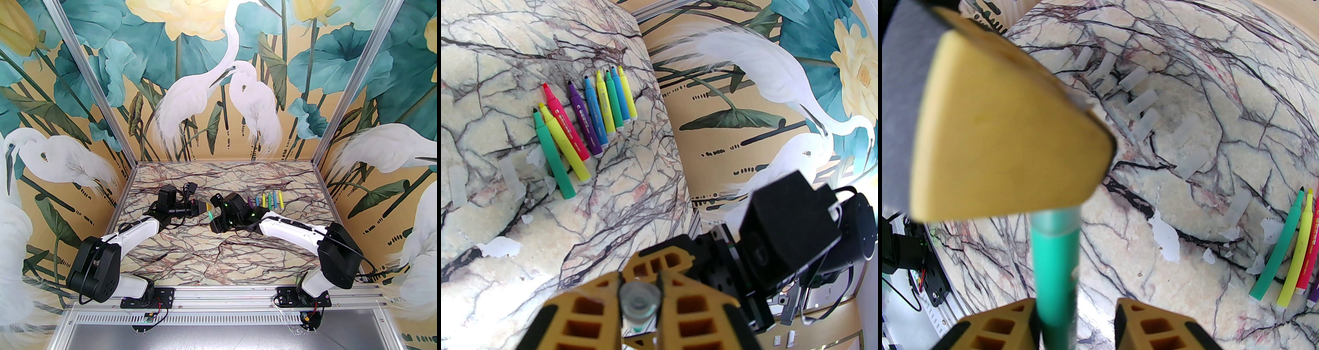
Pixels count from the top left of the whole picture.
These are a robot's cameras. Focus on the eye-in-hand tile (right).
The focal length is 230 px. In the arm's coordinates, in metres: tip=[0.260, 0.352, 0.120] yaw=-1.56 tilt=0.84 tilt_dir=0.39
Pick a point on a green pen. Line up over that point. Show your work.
Green pen: pixel (1054, 252)
Where the gripper would land: (1083, 290)
Offset right in the image ≈ 0.006 m (as if seen from straight overhead; perspective puts the point's pixel left of the landing spot)
Offset up in the image ≈ 0.019 m
Image right, in the arm's axes = (cos(yaw), sin(yaw)) = (cos(-1.56), sin(-1.56)) = (0.011, -1.000)
Image up, in the arm's axes = (-sin(yaw), cos(yaw)) = (1.000, 0.011)
Move = offset right × image right + offset up × image up = 0.006 × (0.011, -1.000) + 0.019 × (1.000, 0.011) = (0.019, -0.006) m
New position = tip + move = (0.260, 0.352) + (0.019, -0.006) = (0.279, 0.346) m
Length of the move = √(0.019² + (-0.006)²) = 0.01992 m
Lined up before moving (within 0.02 m)? 0.01992 < 0.02, so yes
